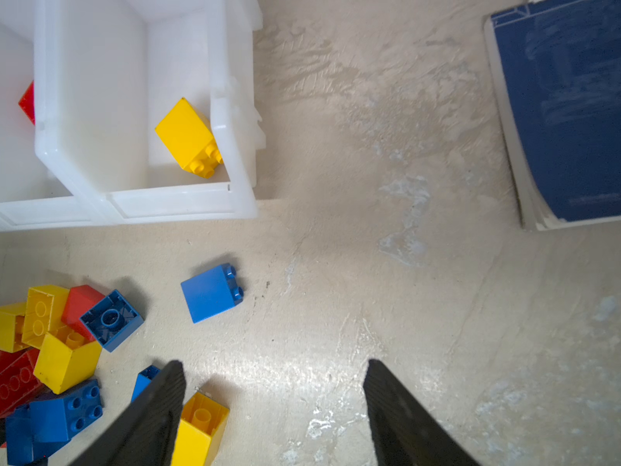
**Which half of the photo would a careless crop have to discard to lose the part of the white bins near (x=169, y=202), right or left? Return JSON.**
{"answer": "left"}

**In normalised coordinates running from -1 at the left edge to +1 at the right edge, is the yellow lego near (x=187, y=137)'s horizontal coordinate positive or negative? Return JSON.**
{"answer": "negative"}

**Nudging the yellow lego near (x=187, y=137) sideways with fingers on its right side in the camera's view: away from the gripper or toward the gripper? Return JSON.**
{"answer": "away from the gripper"}

